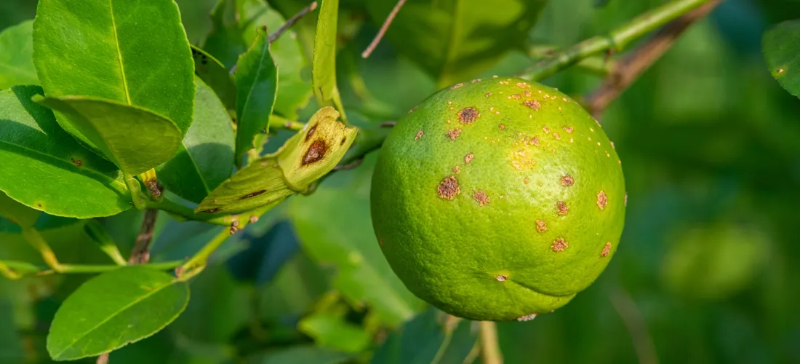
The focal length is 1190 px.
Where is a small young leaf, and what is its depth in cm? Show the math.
Position in the image: (120, 131)
Endpoints: (38, 96), (174, 153)
Apparent size = sqrt((174 - 38)^2 + (153 - 96)^2) = 147 px
Physical size ≈ 2.6 cm
Depth = focal length * physical size / apparent size = 1190 * 2.6 / 147 = 21.0 cm
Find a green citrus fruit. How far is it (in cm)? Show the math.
Position in the image: (497, 200)
Endpoints: (373, 202), (625, 195)
Apparent size = sqrt((625 - 373)^2 + (202 - 195)^2) = 252 px
Physical size ≈ 5.0 cm
Depth = focal length * physical size / apparent size = 1190 * 5.0 / 252 = 23.6 cm
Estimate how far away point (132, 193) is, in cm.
23.2
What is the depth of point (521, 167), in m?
0.228
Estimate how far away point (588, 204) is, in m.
0.233
